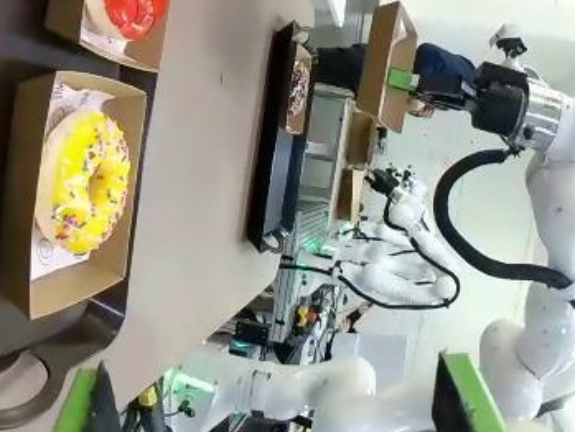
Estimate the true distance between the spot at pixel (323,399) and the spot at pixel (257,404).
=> Roughly 13.0 cm.
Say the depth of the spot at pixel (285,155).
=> Roughly 109.3 cm.
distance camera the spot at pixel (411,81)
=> Roughly 73.2 cm.
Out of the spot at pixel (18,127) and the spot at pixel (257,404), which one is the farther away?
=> The spot at pixel (257,404).
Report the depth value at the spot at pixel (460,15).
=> Roughly 461.2 cm.
